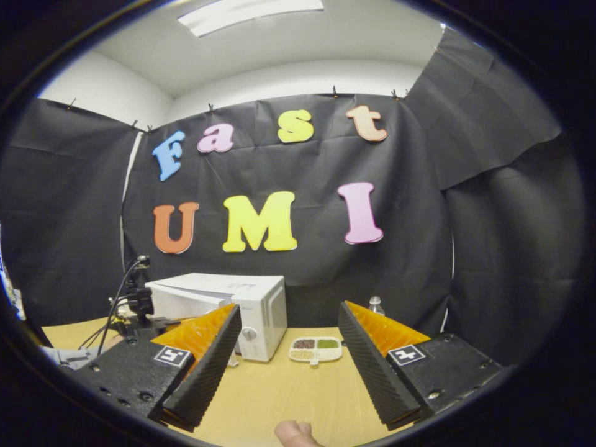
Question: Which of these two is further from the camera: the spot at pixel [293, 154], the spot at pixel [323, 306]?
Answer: spot at pixel [293, 154]

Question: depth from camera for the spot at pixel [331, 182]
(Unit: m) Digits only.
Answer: 0.822

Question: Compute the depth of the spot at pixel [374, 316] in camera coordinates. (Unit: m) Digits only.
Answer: 0.113

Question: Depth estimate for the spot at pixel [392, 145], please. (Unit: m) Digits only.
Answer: 0.796

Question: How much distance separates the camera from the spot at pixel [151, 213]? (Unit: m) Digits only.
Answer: 0.855

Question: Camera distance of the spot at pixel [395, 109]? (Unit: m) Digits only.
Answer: 0.844

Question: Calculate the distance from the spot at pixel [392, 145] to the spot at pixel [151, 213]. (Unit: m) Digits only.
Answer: 1.282

